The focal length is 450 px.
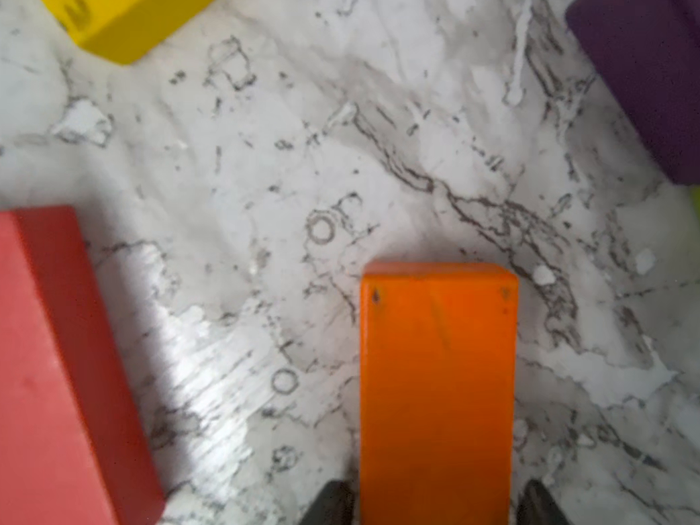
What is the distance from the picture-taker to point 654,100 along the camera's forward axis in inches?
2.93

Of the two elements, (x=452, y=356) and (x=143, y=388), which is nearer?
(x=452, y=356)

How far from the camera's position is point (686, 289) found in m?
0.089

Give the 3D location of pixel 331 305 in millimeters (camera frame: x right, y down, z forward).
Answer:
(-3, 8, 96)

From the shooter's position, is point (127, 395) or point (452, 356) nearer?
point (452, 356)

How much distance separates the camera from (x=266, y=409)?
0.100 metres

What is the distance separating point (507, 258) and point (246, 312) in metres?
0.055

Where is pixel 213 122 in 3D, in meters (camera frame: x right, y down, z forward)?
(-0.025, -0.025, 0.092)

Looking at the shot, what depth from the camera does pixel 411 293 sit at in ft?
0.255

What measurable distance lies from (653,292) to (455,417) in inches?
2.09

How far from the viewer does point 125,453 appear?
0.095 metres

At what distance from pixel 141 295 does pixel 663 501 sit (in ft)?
0.408

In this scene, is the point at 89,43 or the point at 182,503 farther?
the point at 182,503

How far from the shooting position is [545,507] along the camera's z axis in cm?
7.9

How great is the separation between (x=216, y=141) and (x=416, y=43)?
0.042 m

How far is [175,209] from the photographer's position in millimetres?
95

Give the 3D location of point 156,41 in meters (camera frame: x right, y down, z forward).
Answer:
(-0.034, -0.037, 0.090)

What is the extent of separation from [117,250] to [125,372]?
0.075 feet

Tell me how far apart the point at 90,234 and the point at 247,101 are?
1.50 inches

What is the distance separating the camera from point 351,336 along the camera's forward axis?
0.096 m

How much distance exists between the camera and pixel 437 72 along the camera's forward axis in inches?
3.46
